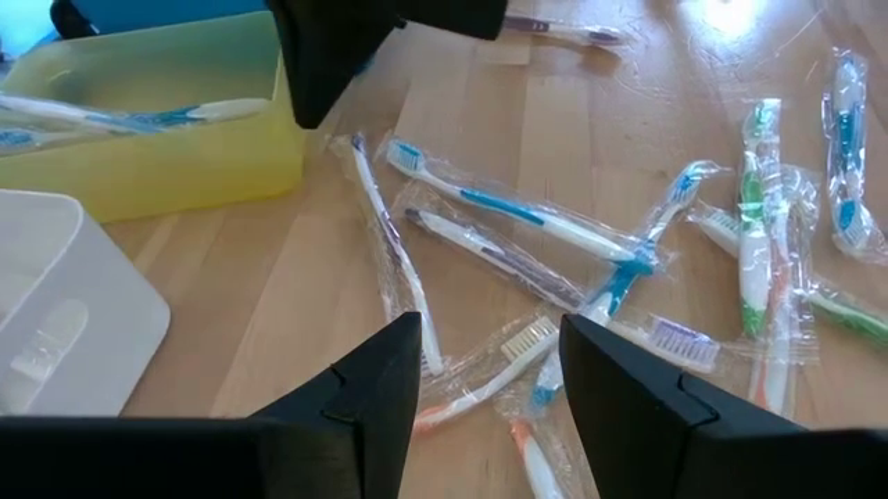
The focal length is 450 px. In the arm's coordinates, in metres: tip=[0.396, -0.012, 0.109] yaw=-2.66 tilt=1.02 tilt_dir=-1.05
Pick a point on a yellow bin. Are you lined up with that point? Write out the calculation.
Yellow bin: at (168, 68)
Where the gripper would land if lowered straight down: (487, 454)
Gap right in the image ≈ -0.226 m
Gap up in the image ≈ 0.261 m
Image right, in the arm's axes = (cos(yaw), sin(yaw)) = (cos(-2.66), sin(-2.66)) = (-0.886, -0.463)
Image up, in the arm's axes = (-sin(yaw), cos(yaw)) = (0.463, -0.886)
Move = gap right × image right + gap up × image up = -0.226 × (-0.886, -0.463) + 0.261 × (0.463, -0.886) = (0.321, -0.127) m
Target = tip + move = (0.396, -0.012) + (0.321, -0.127) = (0.717, -0.139) m
Length of the move = √(0.321² + (-0.127)²) = 0.345 m
Lined up (within 0.02 m)? 0.345 ≥ 0.02, so no
